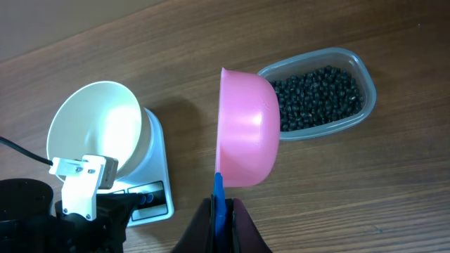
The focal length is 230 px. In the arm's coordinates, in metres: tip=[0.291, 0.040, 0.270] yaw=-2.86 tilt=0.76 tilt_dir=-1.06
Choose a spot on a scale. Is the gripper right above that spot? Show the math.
Scale: pixel (145, 181)
Spot straight below the gripper: (260, 201)
Error right in the picture ≈ -0.190 m
Error up in the picture ≈ 0.031 m
Picture right, in the arm's axes = (cos(yaw), sin(yaw)) = (cos(-2.86), sin(-2.86)) = (-0.961, -0.278)
Picture up, in the arm's axes = (-sin(yaw), cos(yaw)) = (0.278, -0.961)
Move = error right * picture right + error up * picture up = -0.190 * (-0.961, -0.278) + 0.031 * (0.278, -0.961) = (0.191, 0.023) m
Target = tip + move = (0.291, 0.040) + (0.191, 0.023) = (0.482, 0.063) m
Distance to move = sqrt(0.191^2 + 0.023^2) = 0.192 m
Lined up (within 0.02 m)? 0.192 >= 0.02, so no
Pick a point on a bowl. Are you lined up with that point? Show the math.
Bowl: pixel (338, 57)
Spot straight below the gripper: (260, 201)
Error right in the picture ≈ 0.127 m
Error up in the picture ≈ 0.204 m
Picture right, in the arm's axes = (cos(yaw), sin(yaw)) = (cos(-2.86), sin(-2.86)) = (-0.961, -0.278)
Picture up, in the arm's axes = (-sin(yaw), cos(yaw)) = (0.278, -0.961)
Move = error right * picture right + error up * picture up = 0.127 * (-0.961, -0.278) + 0.204 * (0.278, -0.961) = (-0.065, -0.231) m
Target = tip + move = (0.291, 0.040) + (-0.065, -0.231) = (0.226, -0.191) m
Distance to move = sqrt((-0.065)^2 + (-0.231)^2) = 0.240 m
Lined up (within 0.02 m)? 0.240 >= 0.02, so no
